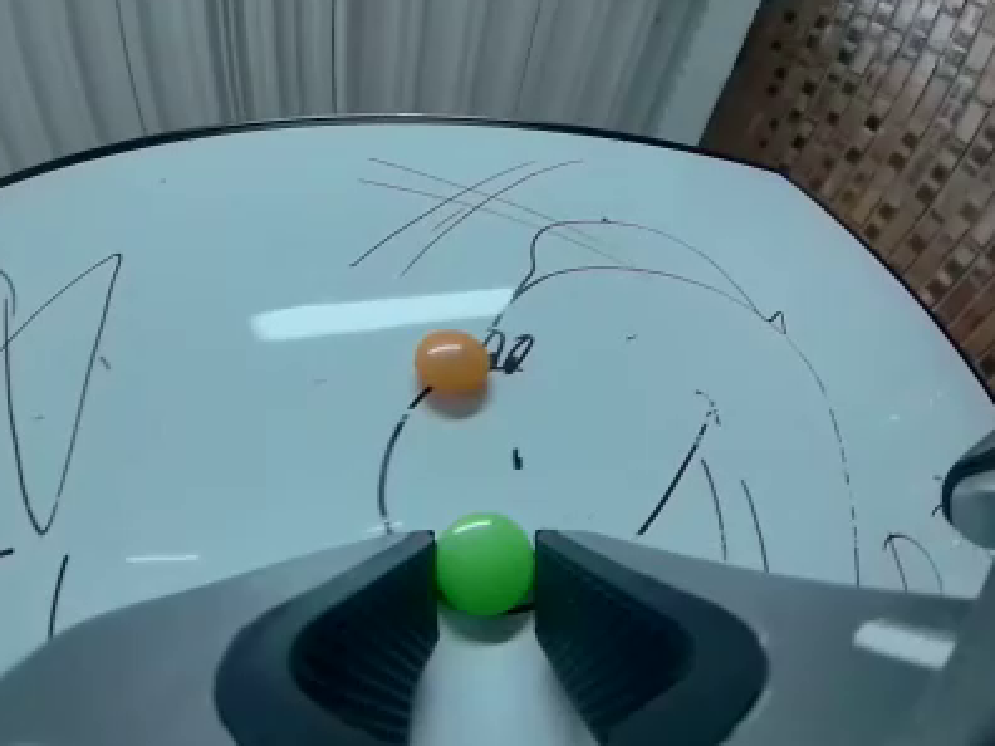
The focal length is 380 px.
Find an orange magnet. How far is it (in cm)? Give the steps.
Pixel: (448, 365)
Edge pixels: (415, 365), (488, 365)
Apparent span = 488 - 415 = 73 px
Real span: about 2.8 cm
Depth = focal length * real span / apparent span = 380 * 2.8 / 73 = 14.6 cm
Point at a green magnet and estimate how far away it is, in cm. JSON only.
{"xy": [486, 566], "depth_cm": 11.0}
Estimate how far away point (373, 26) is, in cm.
106.0
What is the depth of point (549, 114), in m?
1.484
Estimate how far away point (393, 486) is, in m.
0.119
